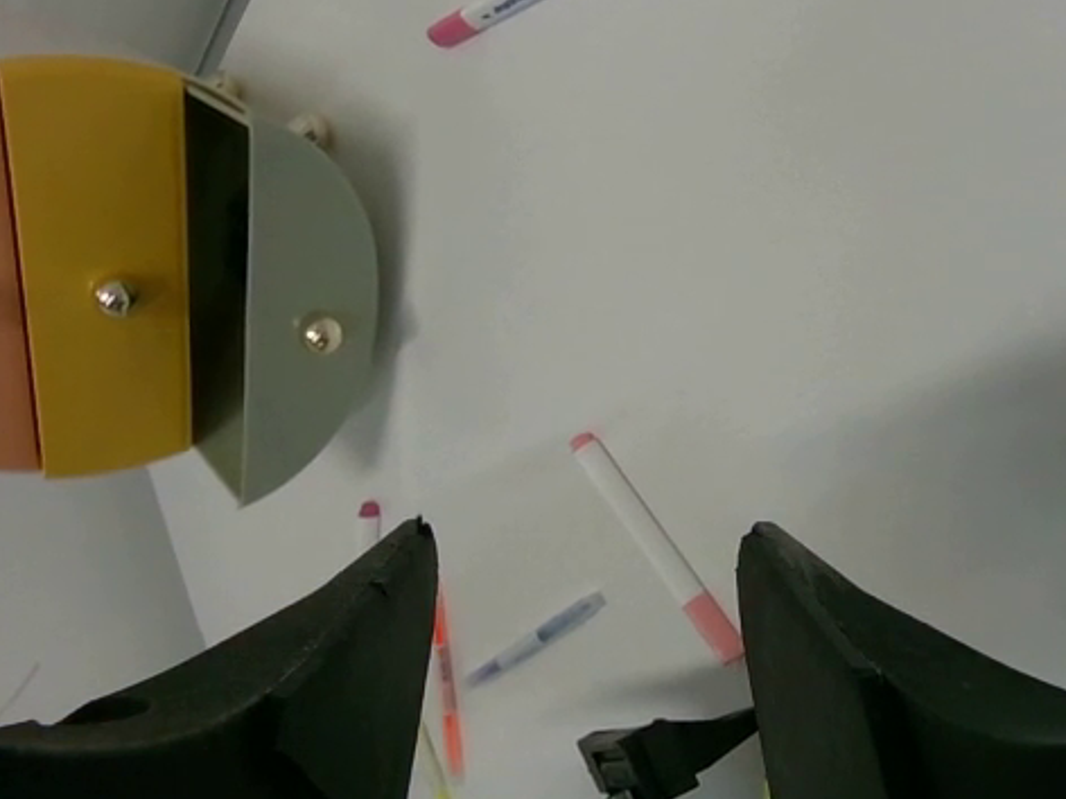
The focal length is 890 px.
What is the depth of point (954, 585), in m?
0.30
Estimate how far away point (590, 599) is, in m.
0.44
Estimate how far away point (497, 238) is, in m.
0.44
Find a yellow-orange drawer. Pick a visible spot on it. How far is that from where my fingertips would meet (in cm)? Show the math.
Where the fingertips would meet: at (586, 537), depth ≈ 14.9 cm
Yellow-orange drawer: at (93, 125), depth ≈ 42.5 cm
Forward = object depth − fingertip depth = 42.5 − 14.9 = 27.6 cm
Right of the fingertips ≈ -24.3 cm
Down from the fingertips ≈ -15.8 cm
Straight-line distance = √(forward² + right² + down²) = √(27.6² + (-24.3)² + (-15.8)²) = 40.0 cm
